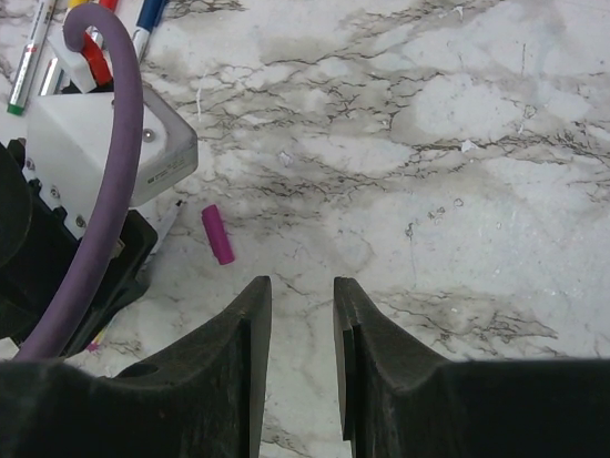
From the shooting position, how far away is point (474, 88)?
0.278 metres

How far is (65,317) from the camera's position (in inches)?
4.16

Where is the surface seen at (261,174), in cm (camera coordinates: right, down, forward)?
(-3.1, -3.8, 31.1)

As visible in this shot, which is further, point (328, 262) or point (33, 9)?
point (33, 9)

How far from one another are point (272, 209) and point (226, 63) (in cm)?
11.3

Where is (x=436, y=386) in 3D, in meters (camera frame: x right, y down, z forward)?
(0.011, 0.014, 0.037)

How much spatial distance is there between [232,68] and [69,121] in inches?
6.49

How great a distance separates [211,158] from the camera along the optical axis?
1.052 ft

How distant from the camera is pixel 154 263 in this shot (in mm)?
328

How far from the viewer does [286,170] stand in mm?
306

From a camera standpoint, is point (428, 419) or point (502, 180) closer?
point (428, 419)

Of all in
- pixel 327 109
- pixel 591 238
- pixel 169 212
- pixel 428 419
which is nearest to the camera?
pixel 428 419

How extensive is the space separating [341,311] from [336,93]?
0.219 m

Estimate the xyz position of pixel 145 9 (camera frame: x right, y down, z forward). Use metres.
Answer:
(-0.118, -0.163, 0.327)

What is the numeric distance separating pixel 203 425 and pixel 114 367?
31.1cm

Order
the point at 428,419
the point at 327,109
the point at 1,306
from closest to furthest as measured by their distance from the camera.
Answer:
1. the point at 428,419
2. the point at 1,306
3. the point at 327,109

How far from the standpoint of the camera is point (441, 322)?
277 mm

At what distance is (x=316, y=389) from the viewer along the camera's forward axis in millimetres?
295

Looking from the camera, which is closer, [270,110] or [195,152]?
[195,152]

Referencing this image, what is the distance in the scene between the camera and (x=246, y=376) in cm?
9.6

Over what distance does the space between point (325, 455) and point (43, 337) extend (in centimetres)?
23.9

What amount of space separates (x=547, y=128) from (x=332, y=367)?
0.207m

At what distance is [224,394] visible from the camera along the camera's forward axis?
0.074 metres
